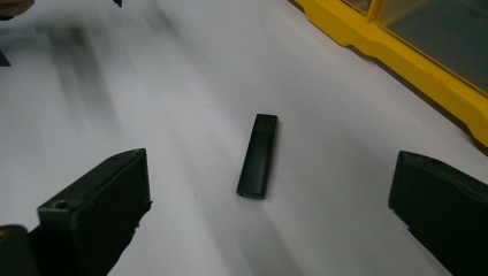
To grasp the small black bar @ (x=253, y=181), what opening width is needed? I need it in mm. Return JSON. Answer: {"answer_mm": 17}
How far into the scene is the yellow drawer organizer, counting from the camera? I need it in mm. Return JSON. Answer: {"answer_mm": 168}
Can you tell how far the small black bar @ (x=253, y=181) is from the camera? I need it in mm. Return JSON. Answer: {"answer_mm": 159}
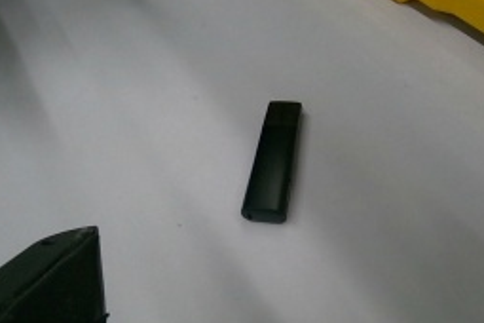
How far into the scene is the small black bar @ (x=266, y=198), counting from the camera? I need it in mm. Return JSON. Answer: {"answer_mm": 168}
